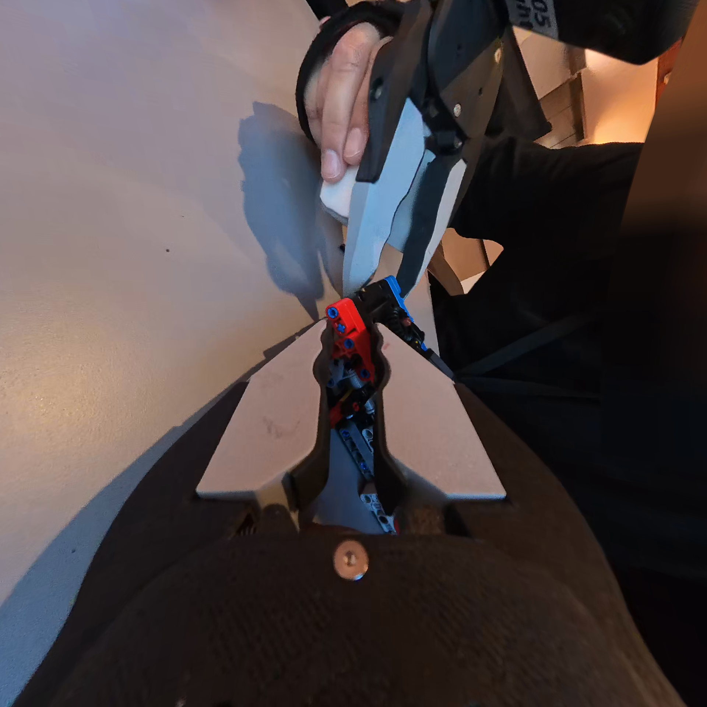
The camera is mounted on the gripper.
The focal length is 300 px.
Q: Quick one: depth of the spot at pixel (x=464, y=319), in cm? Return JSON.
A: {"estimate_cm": 39.4}
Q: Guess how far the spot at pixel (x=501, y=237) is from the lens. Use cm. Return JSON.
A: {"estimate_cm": 41.3}
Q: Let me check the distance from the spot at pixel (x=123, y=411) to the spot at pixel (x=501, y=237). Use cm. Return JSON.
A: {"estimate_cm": 45.9}
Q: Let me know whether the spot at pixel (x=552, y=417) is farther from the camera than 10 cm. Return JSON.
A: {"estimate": true}
